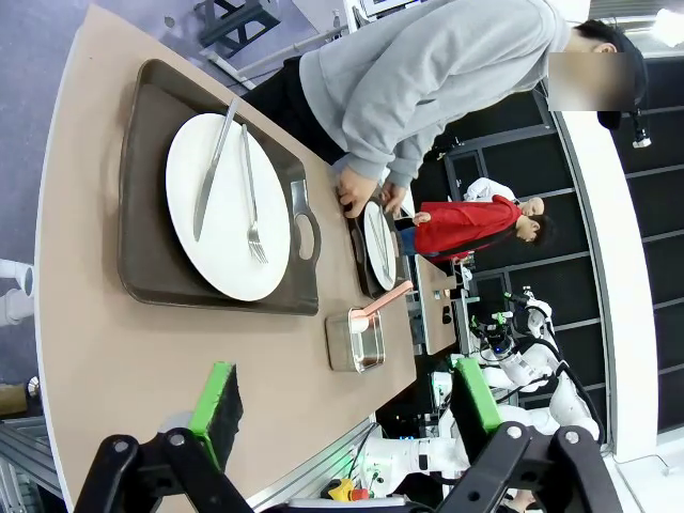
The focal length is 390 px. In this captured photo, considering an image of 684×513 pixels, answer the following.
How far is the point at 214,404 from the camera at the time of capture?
0.365 feet

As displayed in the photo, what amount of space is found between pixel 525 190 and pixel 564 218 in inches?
23.91

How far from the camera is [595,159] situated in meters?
3.78

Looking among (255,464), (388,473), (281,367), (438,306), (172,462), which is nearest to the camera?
(172,462)

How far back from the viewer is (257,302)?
21.08 inches

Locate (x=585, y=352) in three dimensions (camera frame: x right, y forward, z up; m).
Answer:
(2.865, 3.860, -1.055)

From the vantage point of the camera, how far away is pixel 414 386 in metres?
2.08

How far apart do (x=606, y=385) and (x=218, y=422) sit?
4.92 m

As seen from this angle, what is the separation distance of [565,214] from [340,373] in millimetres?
4429

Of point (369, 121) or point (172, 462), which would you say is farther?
point (369, 121)

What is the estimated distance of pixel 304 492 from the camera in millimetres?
775

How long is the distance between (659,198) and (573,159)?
1.20 meters

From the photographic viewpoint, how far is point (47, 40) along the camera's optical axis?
100.6 centimetres

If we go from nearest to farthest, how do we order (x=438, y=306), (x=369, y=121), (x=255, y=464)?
(x=255, y=464) < (x=369, y=121) < (x=438, y=306)

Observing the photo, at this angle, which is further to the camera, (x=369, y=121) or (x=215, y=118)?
(x=369, y=121)

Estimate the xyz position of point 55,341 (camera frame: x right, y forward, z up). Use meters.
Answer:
(-0.237, 0.255, -0.066)

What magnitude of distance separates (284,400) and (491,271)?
14.540 feet

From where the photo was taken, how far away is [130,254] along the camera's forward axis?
13.77 inches

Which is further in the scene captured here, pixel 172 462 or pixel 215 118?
pixel 215 118

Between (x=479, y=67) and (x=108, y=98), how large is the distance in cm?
68.7

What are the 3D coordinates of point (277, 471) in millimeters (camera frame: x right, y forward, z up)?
(-91, 491, -297)

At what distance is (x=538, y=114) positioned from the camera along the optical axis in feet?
14.29

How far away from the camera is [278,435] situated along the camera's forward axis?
51.5 centimetres
